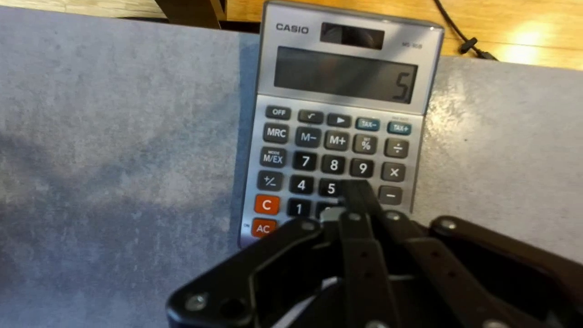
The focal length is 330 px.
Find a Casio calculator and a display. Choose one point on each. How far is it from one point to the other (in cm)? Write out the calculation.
Casio calculator: pixel (340, 105), depth ≈ 19.7 cm
Display: pixel (343, 75), depth ≈ 19.4 cm
Difference across the image ≈ 1.7 cm
Depth difference = 19.7 − 19.4 = 0.3 cm
Distance = √(difference across the image² + depth difference²) = √(1.7² + 0.3²) = 1.7 cm
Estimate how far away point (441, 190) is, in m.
0.22
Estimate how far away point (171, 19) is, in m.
0.68
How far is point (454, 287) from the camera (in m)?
0.08
